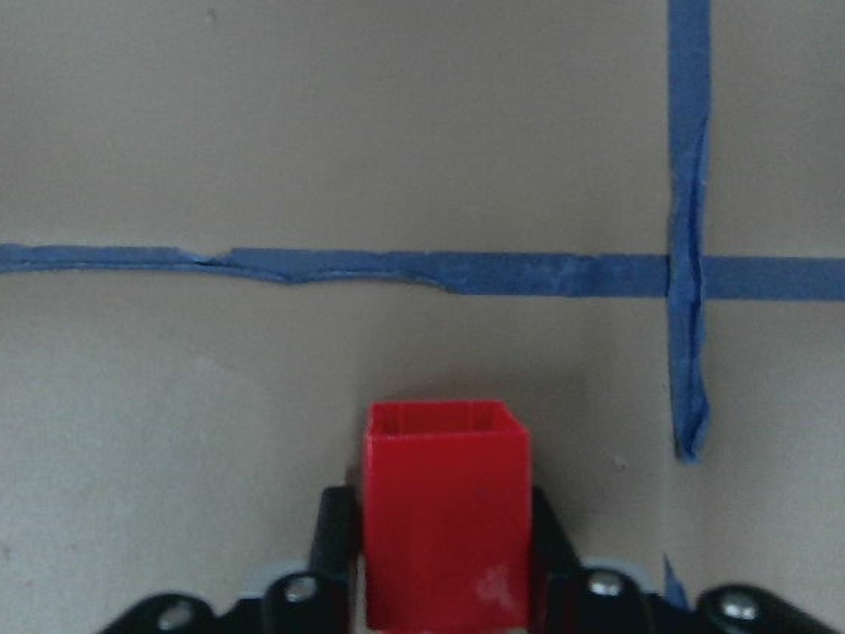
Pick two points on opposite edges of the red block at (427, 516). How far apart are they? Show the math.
Physical span ~ 3.2 cm
Endpoints: (365, 516), (530, 516)
Span in the image = 530 - 365 = 165 px
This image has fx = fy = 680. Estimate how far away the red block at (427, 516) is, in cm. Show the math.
Distance = focal length * physical span / span in the image = 680 * 3.2 / 165 = 13.2 cm
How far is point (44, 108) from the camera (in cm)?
16.1
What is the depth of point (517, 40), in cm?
16.1
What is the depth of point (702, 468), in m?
0.160
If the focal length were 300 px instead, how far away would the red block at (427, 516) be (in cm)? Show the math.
Distance = focal length * physical span / span in the image = 300 * 3.2 / 165 = 5.8 cm
